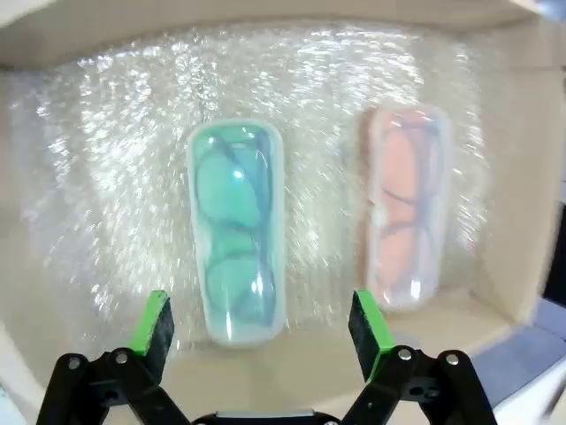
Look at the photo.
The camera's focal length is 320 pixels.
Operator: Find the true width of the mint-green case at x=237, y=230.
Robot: ~6.3 cm.
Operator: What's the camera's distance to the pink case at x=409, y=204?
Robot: ~21.8 cm.
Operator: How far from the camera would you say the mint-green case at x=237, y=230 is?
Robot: ~20.1 cm.
